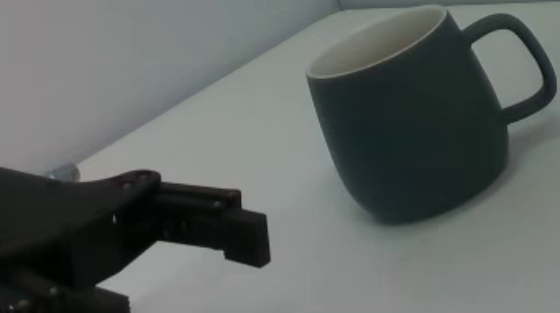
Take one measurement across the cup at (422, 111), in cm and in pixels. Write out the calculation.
Actual span: about 13.1 cm
Edges: (331, 150), (547, 60)
Span in pixels = sqrt((547 - 331)^2 + (150 - 60)^2) = 234 px
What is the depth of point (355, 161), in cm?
49.5
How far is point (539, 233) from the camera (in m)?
0.44
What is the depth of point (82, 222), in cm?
36.7
